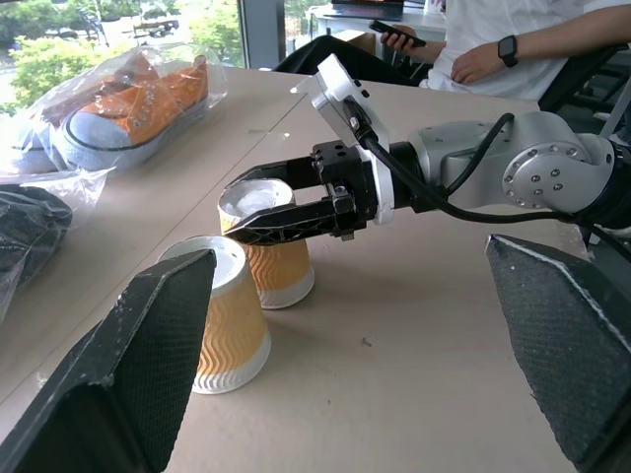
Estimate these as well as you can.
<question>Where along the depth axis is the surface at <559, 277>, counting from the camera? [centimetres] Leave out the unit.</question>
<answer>7</answer>
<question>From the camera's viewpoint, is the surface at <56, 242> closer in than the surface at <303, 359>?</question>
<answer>nope</answer>
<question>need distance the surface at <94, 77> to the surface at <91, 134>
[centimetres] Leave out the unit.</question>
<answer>14</answer>
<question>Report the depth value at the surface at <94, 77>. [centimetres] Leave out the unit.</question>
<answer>51</answer>
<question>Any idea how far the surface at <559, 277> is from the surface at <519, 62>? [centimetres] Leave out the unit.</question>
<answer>105</answer>
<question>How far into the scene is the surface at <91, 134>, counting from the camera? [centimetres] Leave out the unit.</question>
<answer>42</answer>
